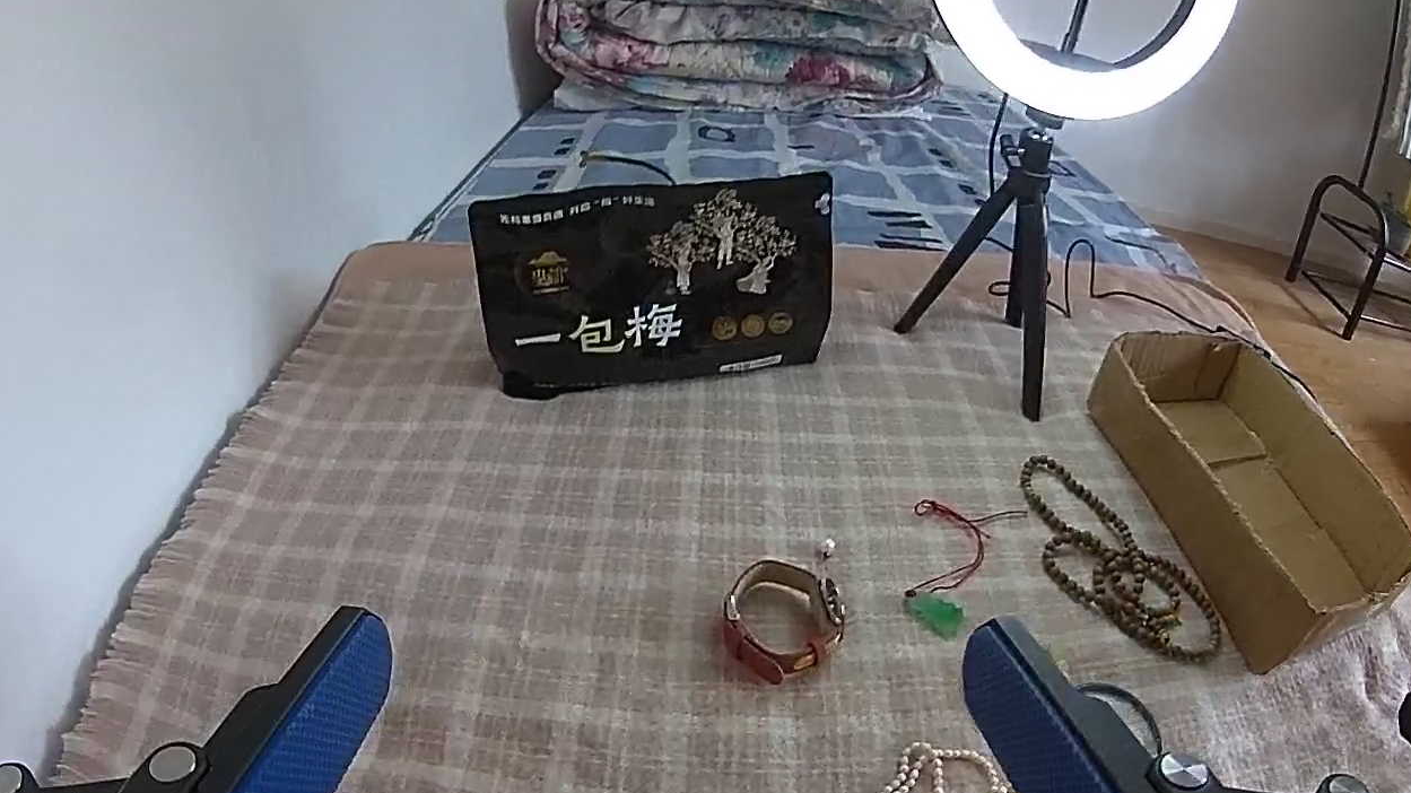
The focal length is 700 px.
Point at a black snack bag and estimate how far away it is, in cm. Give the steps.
Location: (601, 286)
Edges: (482, 303), (831, 259)
Apparent size = √((831 − 482)² + (303 − 259)²) = 352 px
Physical size ≈ 23.4 cm
Distance from the camera = focal length × physical size / apparent size = 700 × 23.4 / 352 = 46.5 cm
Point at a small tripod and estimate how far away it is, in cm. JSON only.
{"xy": [1028, 179], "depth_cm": 41.5}
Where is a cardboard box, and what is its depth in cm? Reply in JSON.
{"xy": [1210, 408], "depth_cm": 44.9}
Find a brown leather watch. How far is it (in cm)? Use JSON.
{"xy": [765, 576], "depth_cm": 34.7}
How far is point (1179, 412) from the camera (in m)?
0.45
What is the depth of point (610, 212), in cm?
41.7
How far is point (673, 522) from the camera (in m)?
0.39
